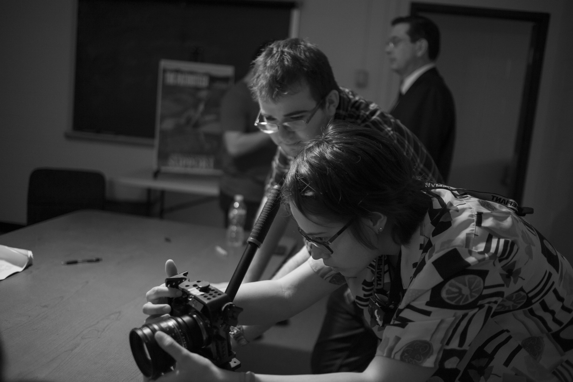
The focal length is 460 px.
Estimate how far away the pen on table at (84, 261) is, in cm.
162.9
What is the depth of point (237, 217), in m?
2.557
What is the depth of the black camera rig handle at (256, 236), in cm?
110.7
